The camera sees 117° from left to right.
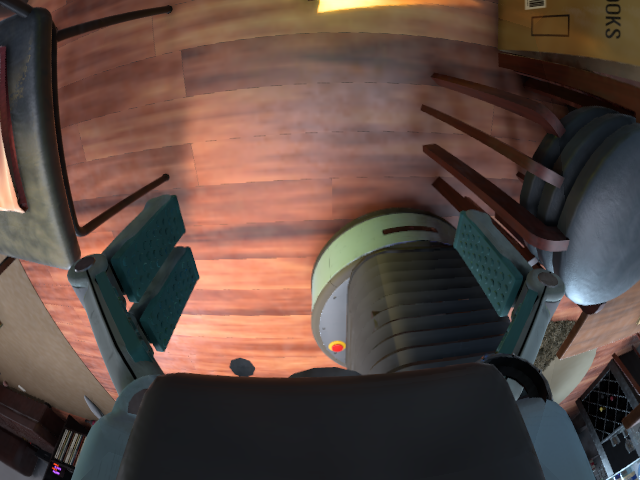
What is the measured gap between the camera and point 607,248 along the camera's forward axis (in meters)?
0.298

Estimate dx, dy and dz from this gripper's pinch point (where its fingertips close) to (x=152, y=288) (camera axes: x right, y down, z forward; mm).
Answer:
(-66, 22, -24)

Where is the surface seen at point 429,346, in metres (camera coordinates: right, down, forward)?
(0.165, 0.161, 0.435)

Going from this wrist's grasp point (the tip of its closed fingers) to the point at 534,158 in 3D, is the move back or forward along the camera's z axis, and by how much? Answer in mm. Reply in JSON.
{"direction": "forward", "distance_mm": 245}

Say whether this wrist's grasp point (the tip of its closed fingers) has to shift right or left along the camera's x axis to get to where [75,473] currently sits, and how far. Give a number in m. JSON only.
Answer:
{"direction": "left", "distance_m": 0.038}

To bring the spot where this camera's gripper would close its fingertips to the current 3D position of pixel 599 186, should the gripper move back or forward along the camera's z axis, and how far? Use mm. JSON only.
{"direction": "forward", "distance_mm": 131}

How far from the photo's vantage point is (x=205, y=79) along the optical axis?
0.683m

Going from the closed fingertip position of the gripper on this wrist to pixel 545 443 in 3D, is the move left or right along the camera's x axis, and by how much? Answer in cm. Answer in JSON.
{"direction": "right", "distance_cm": 3.1}

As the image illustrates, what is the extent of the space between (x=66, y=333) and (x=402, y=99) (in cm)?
185.0

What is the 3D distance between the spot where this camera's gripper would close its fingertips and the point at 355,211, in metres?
0.768

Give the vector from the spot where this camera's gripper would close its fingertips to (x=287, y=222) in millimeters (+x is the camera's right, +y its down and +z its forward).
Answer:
(-95, -48, 774)

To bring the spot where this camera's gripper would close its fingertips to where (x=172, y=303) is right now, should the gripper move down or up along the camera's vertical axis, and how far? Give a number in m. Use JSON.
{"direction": "down", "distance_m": 0.029}

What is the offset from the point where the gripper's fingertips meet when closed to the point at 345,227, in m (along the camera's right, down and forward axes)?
(0.067, -0.030, 0.701)

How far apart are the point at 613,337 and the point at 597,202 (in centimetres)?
73.6

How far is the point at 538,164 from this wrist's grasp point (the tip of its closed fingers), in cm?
34.9

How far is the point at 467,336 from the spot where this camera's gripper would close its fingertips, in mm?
434

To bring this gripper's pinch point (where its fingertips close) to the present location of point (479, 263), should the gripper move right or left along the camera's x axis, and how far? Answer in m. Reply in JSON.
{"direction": "right", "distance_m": 0.061}

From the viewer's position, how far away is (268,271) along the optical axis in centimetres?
100.1

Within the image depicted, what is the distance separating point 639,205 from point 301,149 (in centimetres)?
73.8

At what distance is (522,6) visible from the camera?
0.471 m
